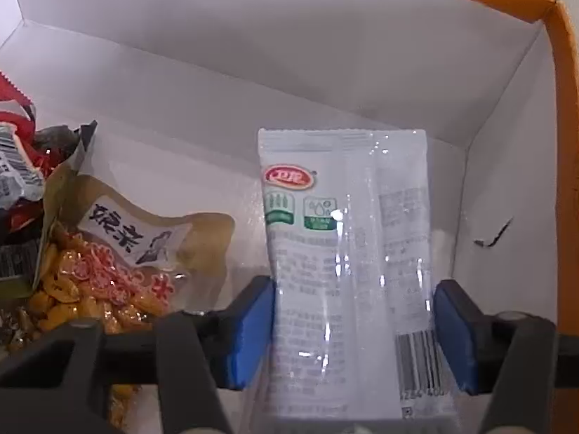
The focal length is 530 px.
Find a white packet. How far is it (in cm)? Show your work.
Position in the image: (348, 254)
Edges: (272, 277), (431, 270)
Apparent size = sqrt((431 - 272)^2 + (277 - 270)^2) = 159 px
Real size ≈ 4.3 cm
Distance from the camera = focal length * real size / apparent size = 530 * 4.3 / 159 = 14.3 cm
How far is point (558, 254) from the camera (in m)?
0.149
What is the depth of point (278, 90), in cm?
27.9
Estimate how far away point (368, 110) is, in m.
0.277
